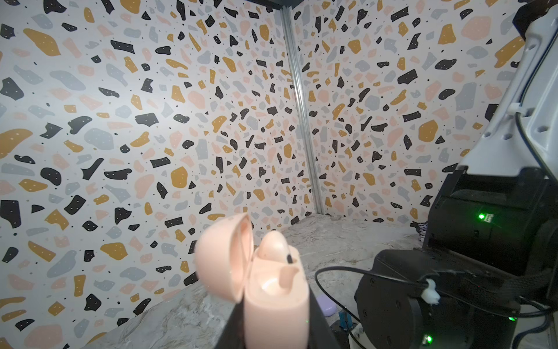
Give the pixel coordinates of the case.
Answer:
[275, 296]

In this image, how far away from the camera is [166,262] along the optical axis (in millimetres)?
624

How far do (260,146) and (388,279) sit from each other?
29.31 inches

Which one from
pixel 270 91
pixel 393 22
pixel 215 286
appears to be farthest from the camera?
pixel 270 91

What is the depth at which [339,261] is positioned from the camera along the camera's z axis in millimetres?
586

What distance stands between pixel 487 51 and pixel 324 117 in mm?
526

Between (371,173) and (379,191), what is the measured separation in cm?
7.6

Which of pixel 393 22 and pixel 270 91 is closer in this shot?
pixel 393 22

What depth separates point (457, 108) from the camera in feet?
1.95

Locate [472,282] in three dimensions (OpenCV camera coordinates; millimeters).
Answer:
(143, 66, 142)

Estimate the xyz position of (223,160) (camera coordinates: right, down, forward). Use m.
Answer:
(-0.198, -0.082, 0.743)

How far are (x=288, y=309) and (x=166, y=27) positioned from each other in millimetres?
825

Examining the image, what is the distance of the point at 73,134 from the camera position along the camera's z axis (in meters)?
0.49

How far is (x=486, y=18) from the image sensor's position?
1.714ft

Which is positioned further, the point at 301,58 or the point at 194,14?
the point at 301,58

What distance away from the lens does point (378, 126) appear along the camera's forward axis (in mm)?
768

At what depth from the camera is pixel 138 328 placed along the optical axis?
500 mm

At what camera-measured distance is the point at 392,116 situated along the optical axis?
2.378ft
